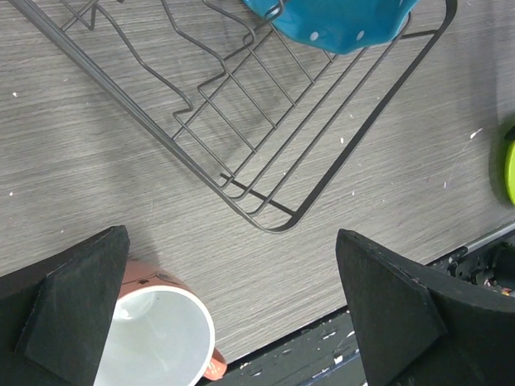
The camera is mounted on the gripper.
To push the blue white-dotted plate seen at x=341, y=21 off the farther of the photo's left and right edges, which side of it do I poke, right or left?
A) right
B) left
A
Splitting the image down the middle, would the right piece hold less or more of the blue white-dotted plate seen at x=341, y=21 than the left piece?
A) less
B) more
B
